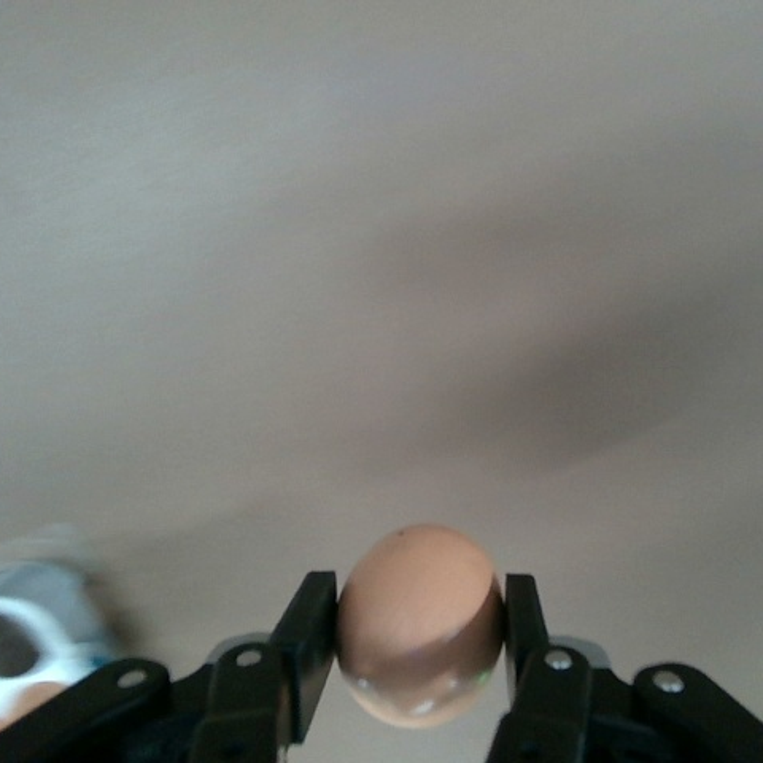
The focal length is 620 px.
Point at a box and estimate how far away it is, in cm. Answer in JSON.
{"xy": [8, 635], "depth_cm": 27.3}
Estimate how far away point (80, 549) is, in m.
0.300
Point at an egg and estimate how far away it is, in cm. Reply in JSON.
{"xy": [418, 625], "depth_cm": 14.2}
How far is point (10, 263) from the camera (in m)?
0.257
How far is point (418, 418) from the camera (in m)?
0.298
